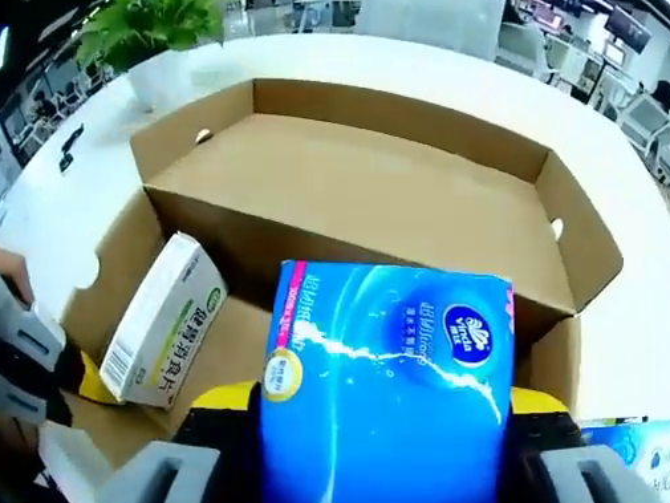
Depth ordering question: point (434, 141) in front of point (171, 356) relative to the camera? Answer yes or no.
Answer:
no
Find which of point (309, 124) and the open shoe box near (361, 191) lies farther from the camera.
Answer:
It would be point (309, 124).
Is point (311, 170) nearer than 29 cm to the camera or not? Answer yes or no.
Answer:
yes
